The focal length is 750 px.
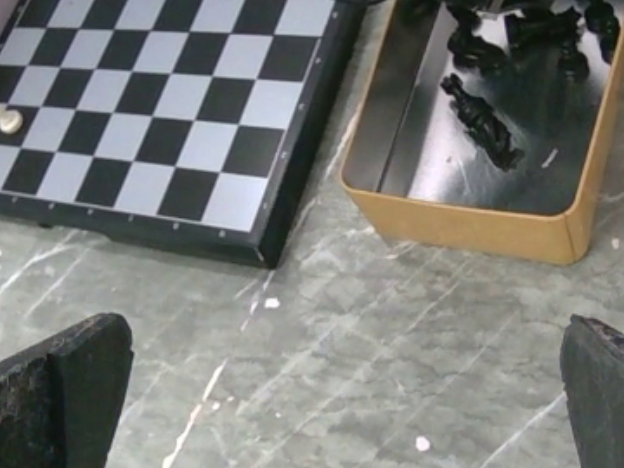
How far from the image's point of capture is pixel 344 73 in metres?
0.452

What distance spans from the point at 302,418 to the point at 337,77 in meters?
0.198

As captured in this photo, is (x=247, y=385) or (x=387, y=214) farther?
(x=247, y=385)

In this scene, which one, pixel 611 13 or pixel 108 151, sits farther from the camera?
pixel 108 151

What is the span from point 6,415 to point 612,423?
0.089 meters

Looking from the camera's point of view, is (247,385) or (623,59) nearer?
(623,59)

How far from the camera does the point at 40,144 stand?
504mm

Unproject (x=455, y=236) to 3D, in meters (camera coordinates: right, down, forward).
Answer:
(0.070, 0.001, 0.363)

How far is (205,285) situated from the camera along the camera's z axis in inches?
16.88

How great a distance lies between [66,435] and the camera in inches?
4.85

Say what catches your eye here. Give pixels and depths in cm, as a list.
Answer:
- checkered board (143, 91): 48.9 cm

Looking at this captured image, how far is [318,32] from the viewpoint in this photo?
1.486ft

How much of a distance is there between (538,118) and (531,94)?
16 millimetres

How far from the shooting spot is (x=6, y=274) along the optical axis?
1.611 feet

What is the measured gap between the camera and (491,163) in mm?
387

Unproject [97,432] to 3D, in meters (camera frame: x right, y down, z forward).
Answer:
(-0.038, 0.035, 0.136)

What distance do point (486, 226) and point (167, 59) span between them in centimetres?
25.3

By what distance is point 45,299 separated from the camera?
1.541 ft
